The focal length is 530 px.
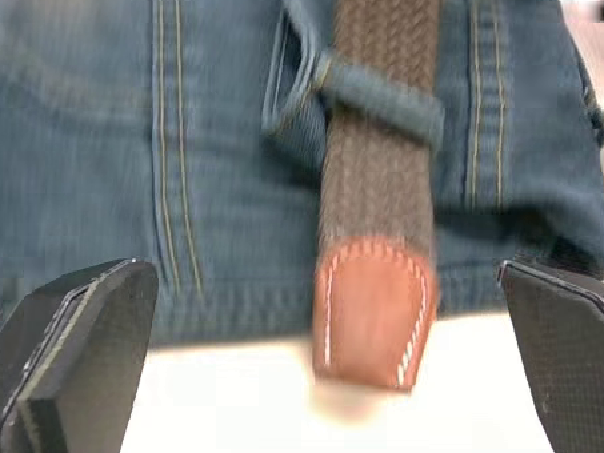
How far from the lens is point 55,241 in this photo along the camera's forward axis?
0.153 metres

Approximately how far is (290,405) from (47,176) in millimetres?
100

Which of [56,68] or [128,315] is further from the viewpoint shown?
[56,68]

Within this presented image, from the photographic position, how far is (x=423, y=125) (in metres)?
0.163

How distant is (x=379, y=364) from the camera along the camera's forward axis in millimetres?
132

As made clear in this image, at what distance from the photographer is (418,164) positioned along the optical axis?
16.0cm

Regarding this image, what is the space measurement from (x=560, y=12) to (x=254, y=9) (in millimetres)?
116

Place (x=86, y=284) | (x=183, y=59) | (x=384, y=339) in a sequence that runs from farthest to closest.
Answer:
(x=183, y=59)
(x=384, y=339)
(x=86, y=284)

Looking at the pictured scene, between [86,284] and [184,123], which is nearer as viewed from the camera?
[86,284]

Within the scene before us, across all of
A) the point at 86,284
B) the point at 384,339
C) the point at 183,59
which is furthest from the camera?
the point at 183,59

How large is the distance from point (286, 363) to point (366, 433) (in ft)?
0.104

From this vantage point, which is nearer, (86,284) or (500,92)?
(86,284)

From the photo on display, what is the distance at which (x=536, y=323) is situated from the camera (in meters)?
0.085

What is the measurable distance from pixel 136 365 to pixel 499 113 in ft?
0.480

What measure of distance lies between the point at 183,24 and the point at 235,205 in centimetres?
6.4

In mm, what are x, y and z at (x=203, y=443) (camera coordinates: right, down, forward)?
(-28, 62, 145)

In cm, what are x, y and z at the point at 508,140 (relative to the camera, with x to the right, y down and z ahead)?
(7.1, -2.9, 17.9)

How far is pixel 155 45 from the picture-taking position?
6.79 inches

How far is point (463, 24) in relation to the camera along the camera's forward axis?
0.632ft

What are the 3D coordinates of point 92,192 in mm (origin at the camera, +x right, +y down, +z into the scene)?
(-64, -10, 160)

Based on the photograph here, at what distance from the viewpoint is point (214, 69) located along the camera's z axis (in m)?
0.175

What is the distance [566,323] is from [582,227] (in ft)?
0.383

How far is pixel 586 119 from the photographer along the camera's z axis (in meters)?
0.187
